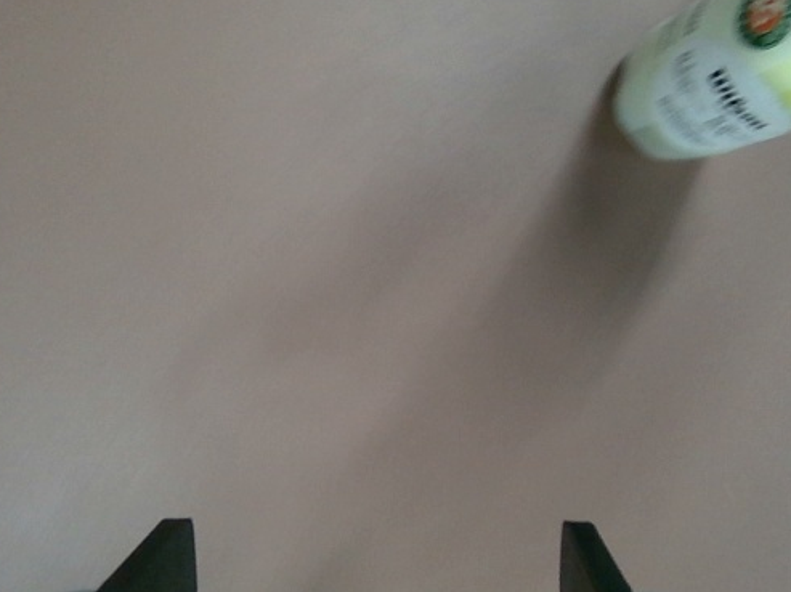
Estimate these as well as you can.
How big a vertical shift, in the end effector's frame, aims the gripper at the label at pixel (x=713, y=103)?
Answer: Aligning the fingers with the label at pixel (x=713, y=103), as seen in the wrist camera, takes a vertical move of 5.8 in up.
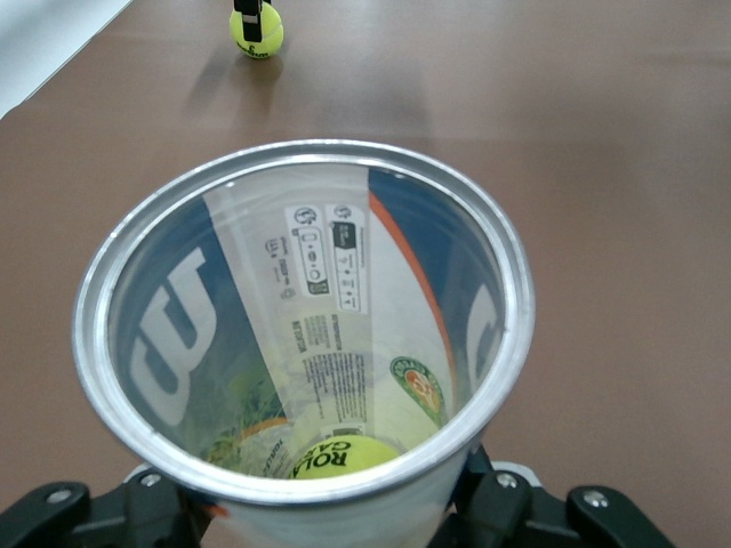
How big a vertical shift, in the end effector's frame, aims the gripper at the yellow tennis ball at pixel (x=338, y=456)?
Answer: Aligning the fingers with the yellow tennis ball at pixel (x=338, y=456), as seen in the wrist camera, takes a vertical move of 0.8 in down.
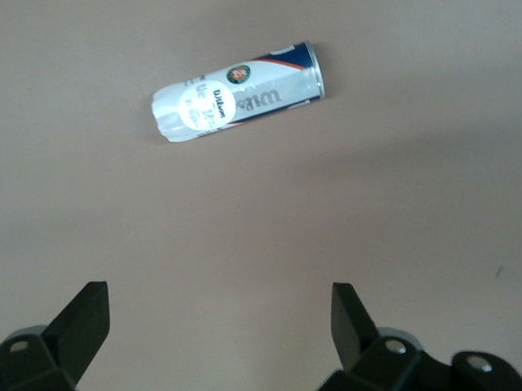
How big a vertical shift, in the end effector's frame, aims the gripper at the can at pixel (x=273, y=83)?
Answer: Aligning the fingers with the can at pixel (x=273, y=83), as seen in the wrist camera, takes a vertical move of 5.1 in up.
